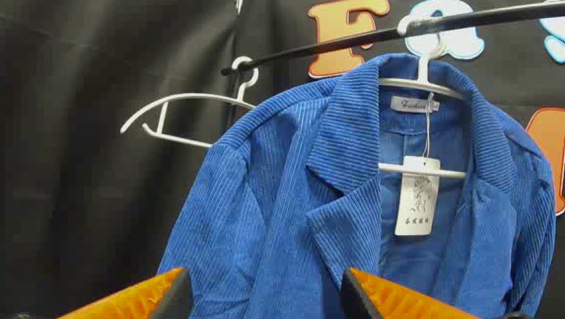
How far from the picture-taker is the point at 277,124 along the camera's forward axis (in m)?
0.311

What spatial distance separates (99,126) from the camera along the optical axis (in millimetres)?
686

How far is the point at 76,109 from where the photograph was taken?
617mm

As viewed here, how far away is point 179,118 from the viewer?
37.22 inches

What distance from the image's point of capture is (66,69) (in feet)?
1.868

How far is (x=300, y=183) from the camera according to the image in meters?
0.293

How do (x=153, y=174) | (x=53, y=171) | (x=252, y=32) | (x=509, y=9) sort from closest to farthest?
1. (x=509, y=9)
2. (x=53, y=171)
3. (x=153, y=174)
4. (x=252, y=32)

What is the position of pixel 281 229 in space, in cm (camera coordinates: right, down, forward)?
(-0.1, 7.4, 28.6)

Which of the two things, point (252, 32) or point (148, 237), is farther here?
point (252, 32)

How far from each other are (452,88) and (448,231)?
16.6 centimetres

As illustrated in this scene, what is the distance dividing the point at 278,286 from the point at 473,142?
23.9cm

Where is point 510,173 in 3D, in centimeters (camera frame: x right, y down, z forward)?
(22.5, 2.4, 25.5)

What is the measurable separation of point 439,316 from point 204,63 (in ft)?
3.525

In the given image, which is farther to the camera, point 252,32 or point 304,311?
point 252,32

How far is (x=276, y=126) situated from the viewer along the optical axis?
1.022 feet

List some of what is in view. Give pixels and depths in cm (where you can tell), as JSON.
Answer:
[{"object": "paper tag", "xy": [419, 195], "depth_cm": 29.2}, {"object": "white hanger", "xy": [426, 85]}, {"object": "dark rail", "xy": [480, 20], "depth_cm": 25.5}]

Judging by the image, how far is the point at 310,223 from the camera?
28.1cm

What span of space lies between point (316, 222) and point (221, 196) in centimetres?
9.2
